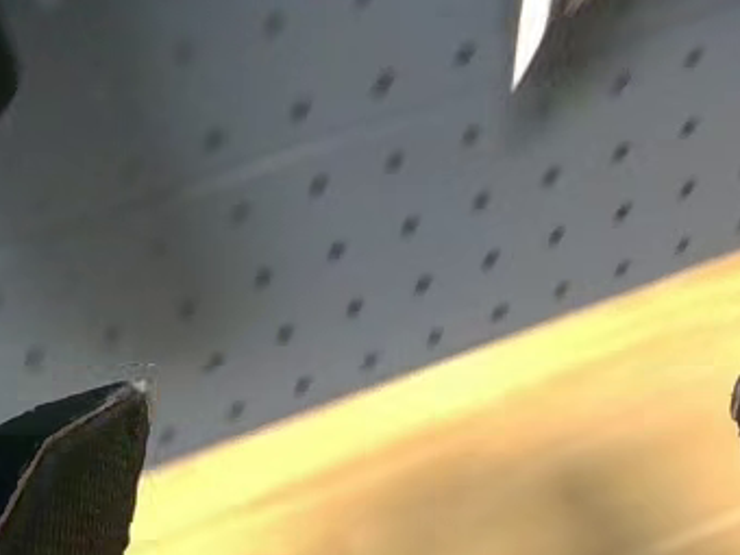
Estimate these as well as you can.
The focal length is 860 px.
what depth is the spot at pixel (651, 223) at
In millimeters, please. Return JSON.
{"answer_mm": 305}

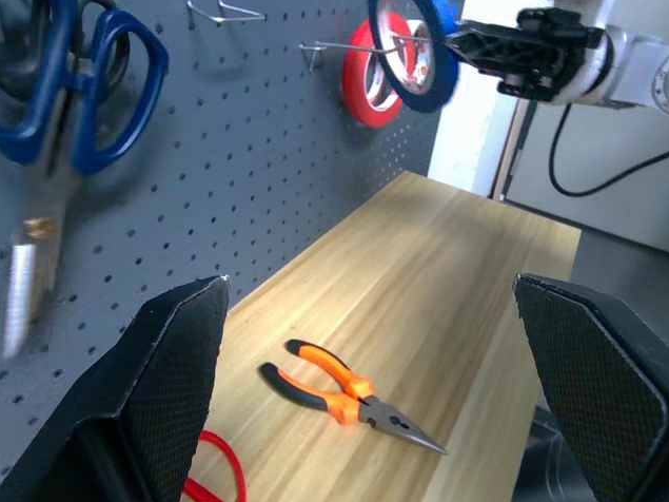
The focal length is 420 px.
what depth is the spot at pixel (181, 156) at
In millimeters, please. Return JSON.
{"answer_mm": 291}

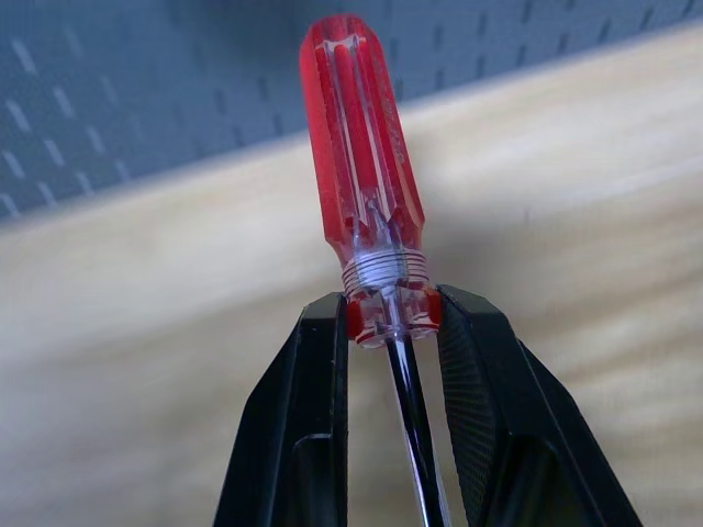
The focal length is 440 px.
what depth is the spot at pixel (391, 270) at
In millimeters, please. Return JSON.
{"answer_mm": 95}

